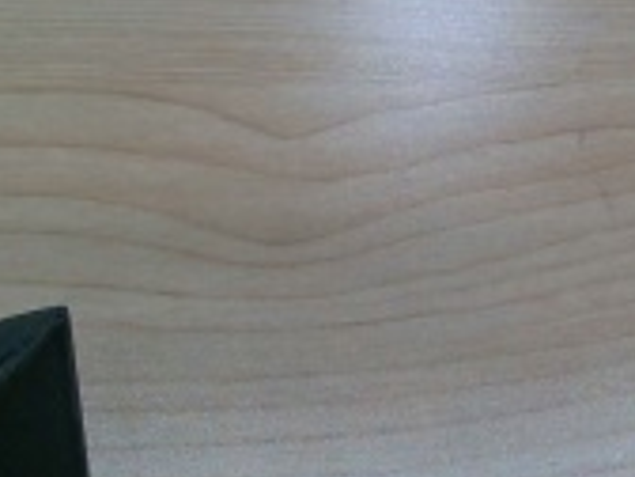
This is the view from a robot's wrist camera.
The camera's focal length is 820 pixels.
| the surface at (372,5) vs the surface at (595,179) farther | surface at (372,5) |
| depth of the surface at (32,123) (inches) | 6.0 |
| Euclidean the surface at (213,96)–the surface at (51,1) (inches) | 1.7 |
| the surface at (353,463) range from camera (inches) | 4.5 |
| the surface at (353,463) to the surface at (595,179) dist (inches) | 2.9 |
